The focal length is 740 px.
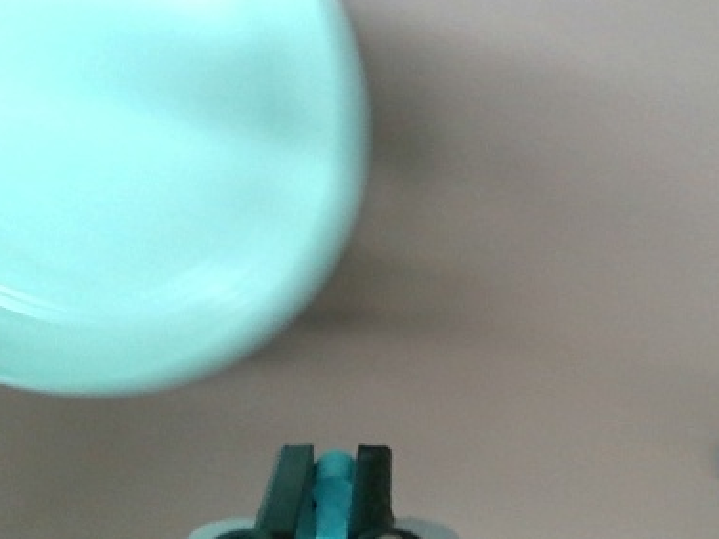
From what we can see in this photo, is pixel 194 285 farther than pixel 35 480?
No

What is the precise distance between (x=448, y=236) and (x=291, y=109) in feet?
0.250

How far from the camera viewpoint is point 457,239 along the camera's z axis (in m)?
0.280

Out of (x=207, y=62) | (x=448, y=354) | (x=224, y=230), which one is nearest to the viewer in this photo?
(x=207, y=62)

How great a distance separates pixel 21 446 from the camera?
0.315m

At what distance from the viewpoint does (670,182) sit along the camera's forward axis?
0.890 ft

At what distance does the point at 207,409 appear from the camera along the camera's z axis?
1.013 feet

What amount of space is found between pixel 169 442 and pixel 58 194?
114 mm

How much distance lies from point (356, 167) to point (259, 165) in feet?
0.115

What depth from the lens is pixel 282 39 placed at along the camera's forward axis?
240 mm

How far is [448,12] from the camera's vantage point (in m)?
0.246

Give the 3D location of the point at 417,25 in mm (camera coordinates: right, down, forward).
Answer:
(20, -84, 248)

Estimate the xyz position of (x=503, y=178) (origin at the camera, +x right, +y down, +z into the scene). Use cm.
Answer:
(5.3, -3.4, 27.0)

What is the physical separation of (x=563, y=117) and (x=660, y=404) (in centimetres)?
13.2

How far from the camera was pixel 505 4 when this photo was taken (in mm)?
245

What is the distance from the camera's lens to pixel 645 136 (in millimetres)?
264

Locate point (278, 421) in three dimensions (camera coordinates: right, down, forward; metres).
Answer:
(-0.033, 0.062, 0.311)

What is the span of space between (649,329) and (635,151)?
2.94 inches

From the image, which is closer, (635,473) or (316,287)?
(316,287)

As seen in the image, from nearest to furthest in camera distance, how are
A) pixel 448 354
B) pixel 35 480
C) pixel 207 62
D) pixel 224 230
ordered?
1. pixel 207 62
2. pixel 224 230
3. pixel 448 354
4. pixel 35 480

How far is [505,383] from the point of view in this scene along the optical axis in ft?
1.001

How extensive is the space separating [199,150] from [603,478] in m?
0.219

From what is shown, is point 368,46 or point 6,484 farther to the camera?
point 6,484
